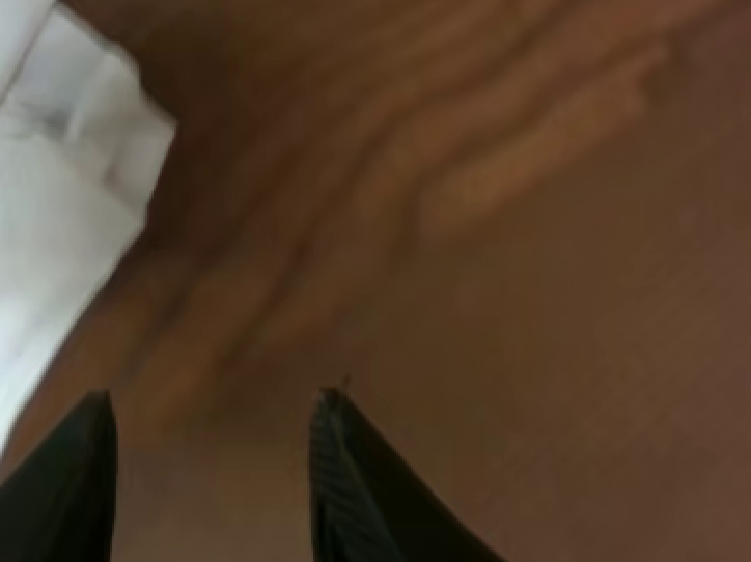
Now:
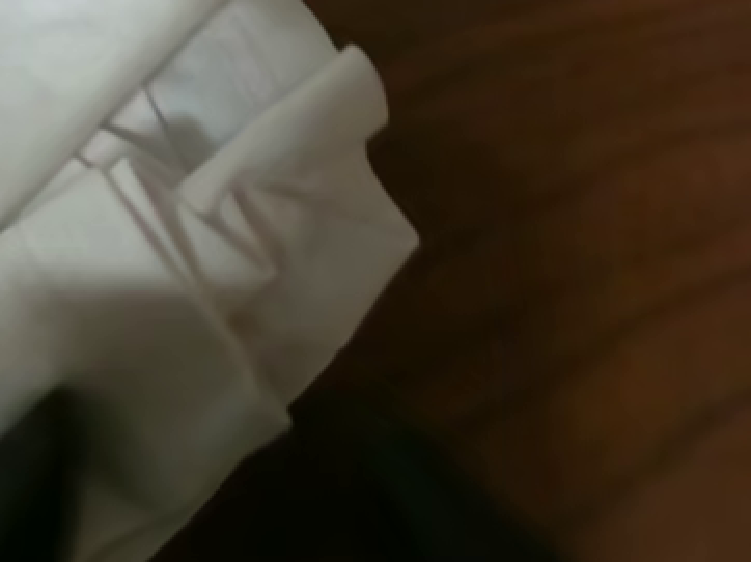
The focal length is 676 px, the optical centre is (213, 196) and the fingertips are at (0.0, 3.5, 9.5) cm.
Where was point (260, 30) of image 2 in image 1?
[62, 40]
